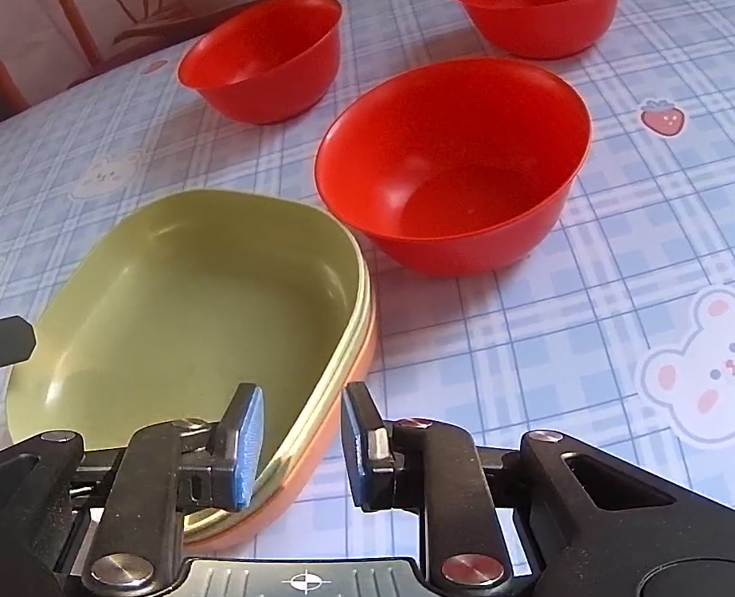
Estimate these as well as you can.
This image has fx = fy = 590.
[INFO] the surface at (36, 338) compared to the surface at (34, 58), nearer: The surface at (36, 338).
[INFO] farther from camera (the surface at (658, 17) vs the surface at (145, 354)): The surface at (658, 17).
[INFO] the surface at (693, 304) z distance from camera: 216 mm.
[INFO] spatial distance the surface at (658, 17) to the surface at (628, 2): 32 mm.
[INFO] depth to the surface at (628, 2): 357 mm.
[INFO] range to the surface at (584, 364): 218 mm.
